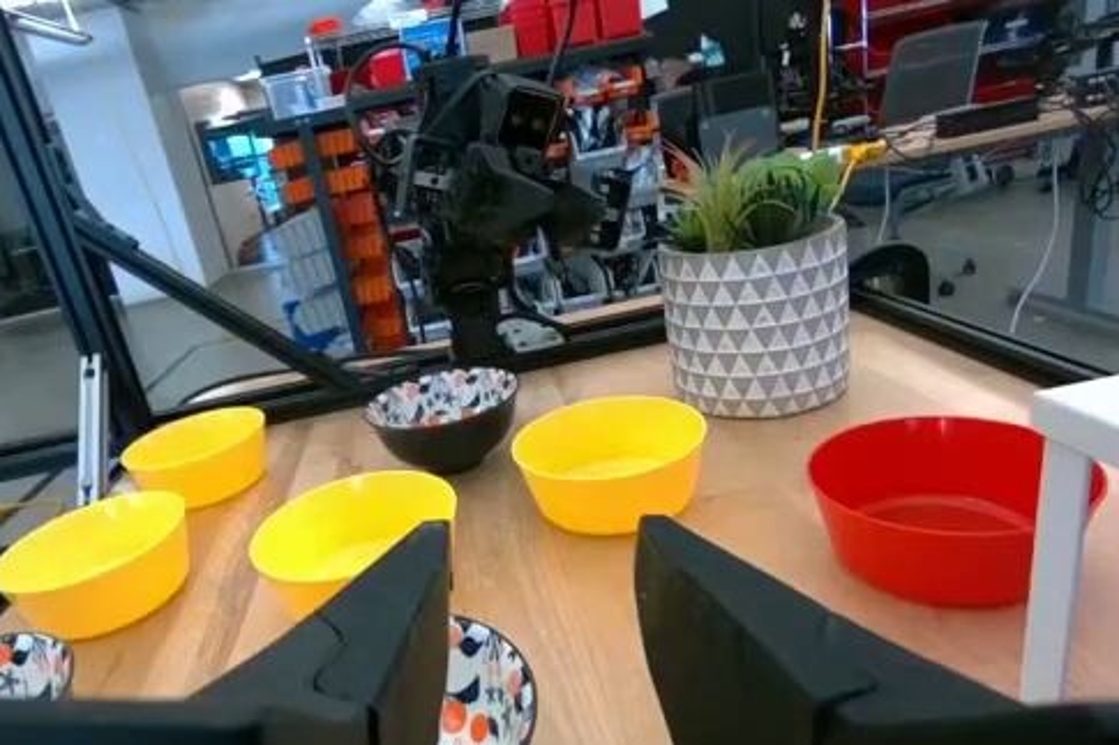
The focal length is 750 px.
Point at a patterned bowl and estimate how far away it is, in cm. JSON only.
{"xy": [490, 706], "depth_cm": 29.0}
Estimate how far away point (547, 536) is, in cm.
45.3
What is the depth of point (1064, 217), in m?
3.102
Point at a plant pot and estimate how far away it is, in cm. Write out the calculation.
Position in the image: (755, 303)
Edge pixels: (667, 334), (848, 311)
Apparent size = √((848 - 667)² + (334 - 311)²) = 182 px
True size ≈ 12.4 cm
Distance from the camera = focal length × true size / apparent size = 750 × 12.4 / 182 = 51.1 cm
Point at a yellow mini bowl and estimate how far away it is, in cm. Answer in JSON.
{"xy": [331, 531], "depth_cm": 46.0}
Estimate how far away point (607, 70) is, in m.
2.733
